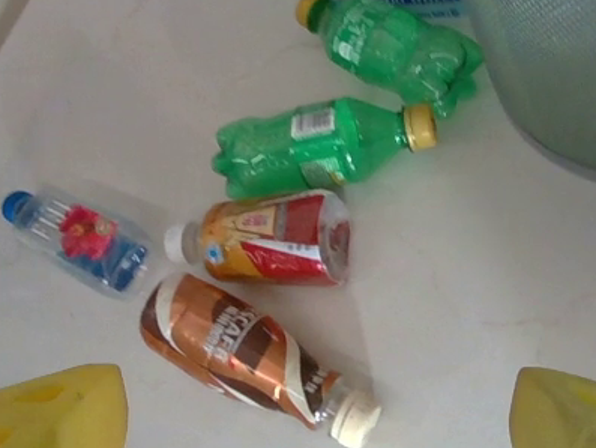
To put the small blue-capped bottle at (98, 245) dead centre, is aiming the camera a bit more to the right the correct fix? no
If the left half of the photo were blacked out, could you still see the small blue-capped bottle at (98, 245)? no
